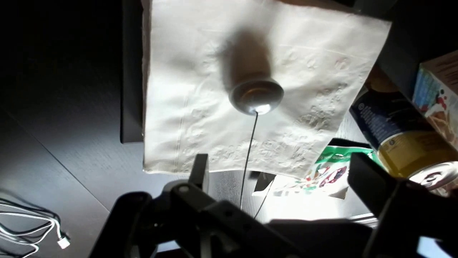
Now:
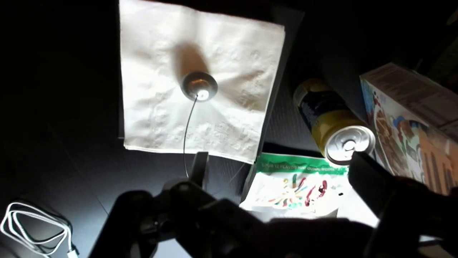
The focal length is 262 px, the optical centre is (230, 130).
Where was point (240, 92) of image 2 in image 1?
[309, 109]
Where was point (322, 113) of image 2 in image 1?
[400, 132]
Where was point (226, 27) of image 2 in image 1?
[313, 25]
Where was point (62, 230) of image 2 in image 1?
[48, 222]
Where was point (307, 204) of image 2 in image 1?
[321, 186]
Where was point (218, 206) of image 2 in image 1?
on the gripper
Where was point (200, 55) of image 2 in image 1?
[265, 62]
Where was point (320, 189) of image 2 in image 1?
[338, 174]
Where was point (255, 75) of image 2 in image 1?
[334, 89]
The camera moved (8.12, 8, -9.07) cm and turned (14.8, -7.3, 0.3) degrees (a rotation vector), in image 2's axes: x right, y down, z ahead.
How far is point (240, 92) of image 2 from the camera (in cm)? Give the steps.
Same point in image 1: (309, 109)
Lens distortion: small
Without the rotation = (309, 109) rotated by (-14.8, 7.3, -0.3) degrees = (349, 177)
Parallax in x = 349 - 240 = 109 px
Pixels from centre = 349 - 230 = 119 px
Depth = (focal length * move right - pixels from centre * move ahead) / parallax = (262 * 8.12 - 119 * (-9.07)) / 109 = (2127.44 - (-1079.33)) / 109 = 3206.77 / 109 = 29.4 cm
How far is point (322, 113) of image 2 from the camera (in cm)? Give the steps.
Same point in image 1: (400, 132)
Lens distortion: small
Without the rotation = (400, 132) rotated by (-14.8, 7.3, -0.3) degrees = (460, 204)
Parallax in x = 460 - 322 = 138 px
Pixels from centre = 460 - 230 = 230 px
Depth = (focal length * move right - pixels from centre * move ahead) / parallax = (262 * 8.12 - 230 * (-9.07)) / 138 = (2127.44 - (-2086.1)) / 138 = 4213.54 / 138 = 30.5 cm
